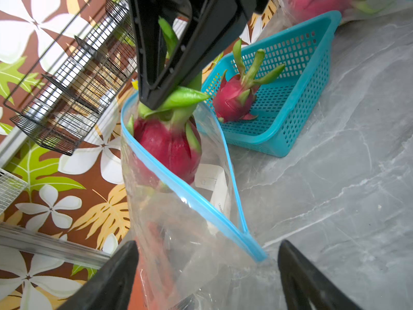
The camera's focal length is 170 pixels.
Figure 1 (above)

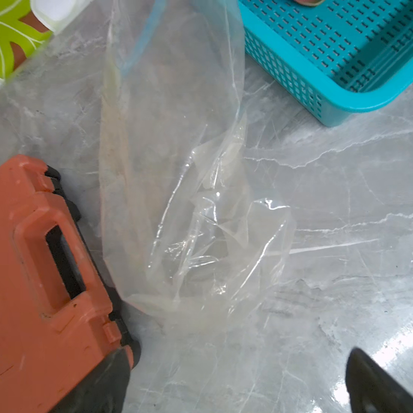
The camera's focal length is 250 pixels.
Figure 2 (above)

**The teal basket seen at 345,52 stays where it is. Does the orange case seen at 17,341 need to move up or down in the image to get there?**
up

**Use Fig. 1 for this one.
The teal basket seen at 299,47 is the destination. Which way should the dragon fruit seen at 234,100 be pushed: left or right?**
right

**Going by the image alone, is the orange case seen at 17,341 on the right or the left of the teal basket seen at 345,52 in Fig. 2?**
left

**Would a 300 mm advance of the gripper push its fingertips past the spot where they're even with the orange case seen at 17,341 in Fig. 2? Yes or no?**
yes

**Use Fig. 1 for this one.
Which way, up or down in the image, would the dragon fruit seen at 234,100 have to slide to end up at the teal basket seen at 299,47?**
up

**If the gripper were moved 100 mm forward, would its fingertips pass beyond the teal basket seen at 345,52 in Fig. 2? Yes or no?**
no

